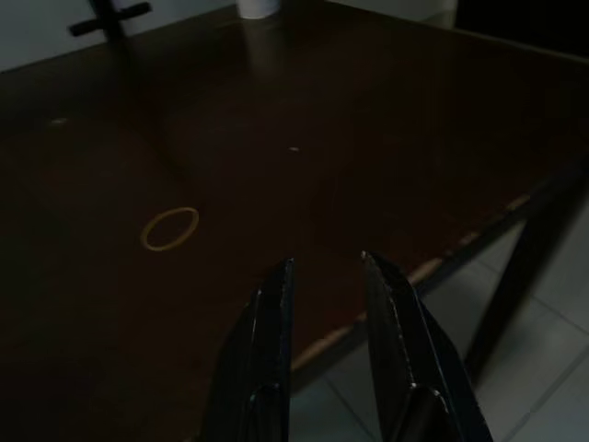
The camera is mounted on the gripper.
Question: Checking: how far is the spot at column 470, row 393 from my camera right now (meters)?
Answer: About 0.067 meters.

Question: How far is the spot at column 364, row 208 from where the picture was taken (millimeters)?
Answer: 263 millimeters or so.

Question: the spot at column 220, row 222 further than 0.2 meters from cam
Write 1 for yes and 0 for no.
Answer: 1

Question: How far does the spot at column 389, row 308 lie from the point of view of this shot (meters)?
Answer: That's 0.084 meters.

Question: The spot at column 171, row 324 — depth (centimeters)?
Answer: Estimated at 21.6 centimeters.

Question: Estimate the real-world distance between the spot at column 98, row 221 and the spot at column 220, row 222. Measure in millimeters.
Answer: Approximately 102 millimeters.

